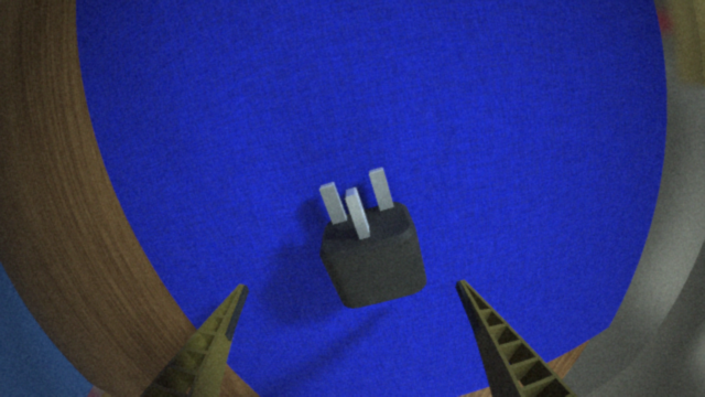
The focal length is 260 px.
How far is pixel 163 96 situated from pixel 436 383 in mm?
297

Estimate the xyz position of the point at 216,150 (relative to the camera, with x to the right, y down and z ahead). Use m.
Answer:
(-0.065, -0.023, 0.114)

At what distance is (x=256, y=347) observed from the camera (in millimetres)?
171

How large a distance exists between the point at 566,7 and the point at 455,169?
0.384 ft

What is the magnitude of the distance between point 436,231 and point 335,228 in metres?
0.053

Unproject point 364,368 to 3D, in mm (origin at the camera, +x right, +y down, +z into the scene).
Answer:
(9, 135, 179)

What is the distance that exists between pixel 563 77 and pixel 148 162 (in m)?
0.230

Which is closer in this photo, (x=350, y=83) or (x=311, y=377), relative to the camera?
(x=350, y=83)

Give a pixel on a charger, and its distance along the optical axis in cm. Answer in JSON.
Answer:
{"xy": [375, 253], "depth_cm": 9.4}

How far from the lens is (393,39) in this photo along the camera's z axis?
0.313 ft

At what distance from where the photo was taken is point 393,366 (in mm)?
179

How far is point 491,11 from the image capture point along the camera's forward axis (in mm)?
88

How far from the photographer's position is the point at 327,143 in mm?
113

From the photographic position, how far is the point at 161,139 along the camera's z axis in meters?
0.110

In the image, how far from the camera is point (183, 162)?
11.6cm

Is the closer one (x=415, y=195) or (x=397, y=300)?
(x=415, y=195)

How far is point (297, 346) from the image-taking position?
168 mm

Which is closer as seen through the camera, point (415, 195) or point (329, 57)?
point (329, 57)
